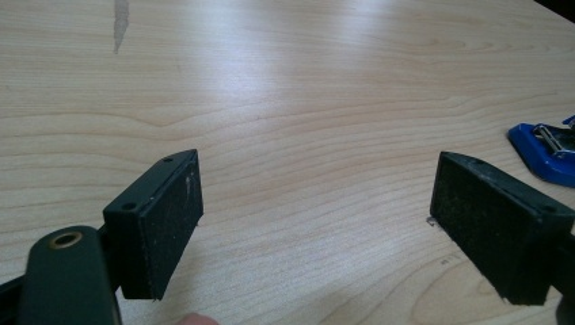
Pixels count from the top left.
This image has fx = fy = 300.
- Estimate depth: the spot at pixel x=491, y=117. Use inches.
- Roughly 9.3 inches from the viewpoint.
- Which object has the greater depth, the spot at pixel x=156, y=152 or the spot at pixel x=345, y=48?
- My answer is the spot at pixel x=345, y=48.
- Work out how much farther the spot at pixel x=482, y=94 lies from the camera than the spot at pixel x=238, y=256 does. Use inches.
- By about 5.7 inches.
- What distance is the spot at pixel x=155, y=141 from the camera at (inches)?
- I'd say 5.5 inches.
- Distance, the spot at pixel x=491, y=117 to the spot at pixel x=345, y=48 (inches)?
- Around 5.2 inches, point to point.
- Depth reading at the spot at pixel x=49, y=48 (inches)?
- That's 6.5 inches.
